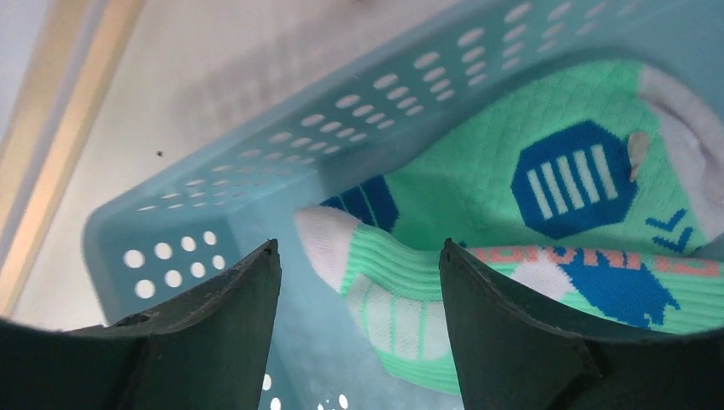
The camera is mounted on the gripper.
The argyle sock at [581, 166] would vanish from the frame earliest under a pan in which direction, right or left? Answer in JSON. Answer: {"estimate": "left"}
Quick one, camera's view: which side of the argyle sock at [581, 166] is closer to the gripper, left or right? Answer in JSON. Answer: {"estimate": "left"}
